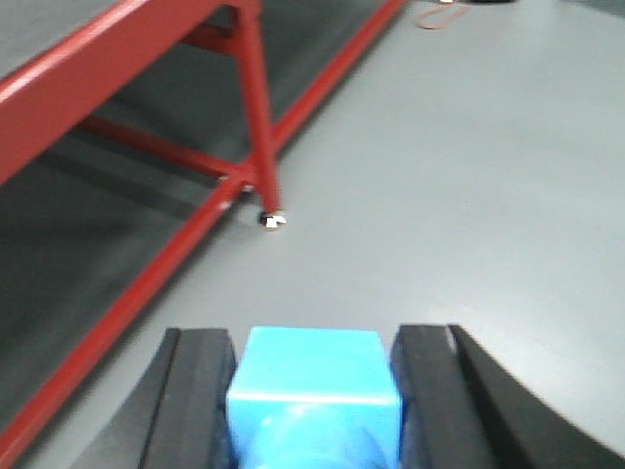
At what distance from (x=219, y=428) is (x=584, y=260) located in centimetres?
155.5

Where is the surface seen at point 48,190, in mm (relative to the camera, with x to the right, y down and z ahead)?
(-794, -132, 1754)

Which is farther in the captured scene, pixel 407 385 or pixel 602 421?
pixel 602 421

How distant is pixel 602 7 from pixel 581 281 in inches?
54.69

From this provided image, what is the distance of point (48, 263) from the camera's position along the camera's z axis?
1.566 m

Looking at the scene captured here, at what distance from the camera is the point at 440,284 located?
146.5 centimetres

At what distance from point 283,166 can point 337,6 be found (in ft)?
3.290

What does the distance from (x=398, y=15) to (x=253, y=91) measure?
1.308 meters

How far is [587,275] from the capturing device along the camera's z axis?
4.779 feet

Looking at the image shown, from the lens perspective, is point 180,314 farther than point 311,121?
No

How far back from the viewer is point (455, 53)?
2127 mm

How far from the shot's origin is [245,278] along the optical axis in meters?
1.506

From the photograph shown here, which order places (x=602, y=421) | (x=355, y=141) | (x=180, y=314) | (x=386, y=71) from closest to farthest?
(x=602, y=421) < (x=180, y=314) < (x=355, y=141) < (x=386, y=71)

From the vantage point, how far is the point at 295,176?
1.741m

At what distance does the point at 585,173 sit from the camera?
168.7 cm

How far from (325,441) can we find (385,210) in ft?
5.079

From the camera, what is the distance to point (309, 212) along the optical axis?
5.382 ft

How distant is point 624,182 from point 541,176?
22.1 cm

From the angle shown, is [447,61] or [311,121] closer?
[311,121]

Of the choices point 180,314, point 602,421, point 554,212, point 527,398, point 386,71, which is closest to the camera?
point 527,398

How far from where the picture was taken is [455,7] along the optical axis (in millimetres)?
2347

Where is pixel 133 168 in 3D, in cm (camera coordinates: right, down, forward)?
(-55.9, -20.6, 181.0)

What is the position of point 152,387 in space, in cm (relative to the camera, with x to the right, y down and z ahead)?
(-3.0, 2.8, 10.9)
